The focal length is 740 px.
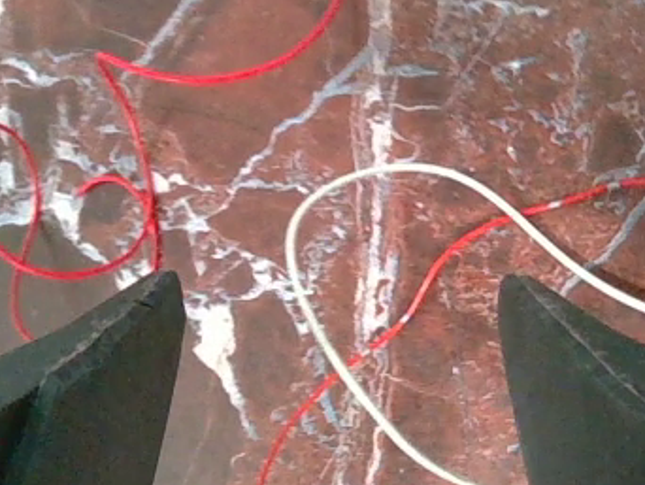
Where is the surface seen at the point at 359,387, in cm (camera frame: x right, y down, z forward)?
(1.0, 3.9, 20.4)

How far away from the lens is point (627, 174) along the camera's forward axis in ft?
0.54

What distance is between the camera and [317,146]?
0.21 meters

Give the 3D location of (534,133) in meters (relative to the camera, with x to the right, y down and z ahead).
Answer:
(0.051, -0.026, 0.174)

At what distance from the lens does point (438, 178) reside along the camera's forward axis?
18.9 centimetres

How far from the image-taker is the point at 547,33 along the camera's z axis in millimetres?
171

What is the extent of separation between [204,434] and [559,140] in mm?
140

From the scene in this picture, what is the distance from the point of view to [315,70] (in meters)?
0.21

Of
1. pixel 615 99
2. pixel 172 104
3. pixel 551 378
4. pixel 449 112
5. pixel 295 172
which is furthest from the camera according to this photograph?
pixel 172 104

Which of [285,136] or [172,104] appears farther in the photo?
[172,104]

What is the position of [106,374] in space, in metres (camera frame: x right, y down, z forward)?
(-0.030, 0.018, 0.103)

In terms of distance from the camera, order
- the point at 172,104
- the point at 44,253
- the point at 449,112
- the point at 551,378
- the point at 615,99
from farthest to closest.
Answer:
the point at 44,253, the point at 172,104, the point at 449,112, the point at 615,99, the point at 551,378

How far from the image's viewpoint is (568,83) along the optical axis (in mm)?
169

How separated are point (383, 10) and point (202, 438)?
0.14m

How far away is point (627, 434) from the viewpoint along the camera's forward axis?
0.08m

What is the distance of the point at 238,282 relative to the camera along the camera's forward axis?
22.6cm

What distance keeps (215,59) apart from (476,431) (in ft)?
0.43

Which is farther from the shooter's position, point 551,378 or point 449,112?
point 449,112

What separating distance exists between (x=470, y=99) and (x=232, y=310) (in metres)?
0.10

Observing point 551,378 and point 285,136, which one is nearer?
point 551,378

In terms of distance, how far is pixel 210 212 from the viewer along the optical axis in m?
0.23

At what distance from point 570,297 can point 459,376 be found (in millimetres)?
35

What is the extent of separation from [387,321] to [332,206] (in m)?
0.04
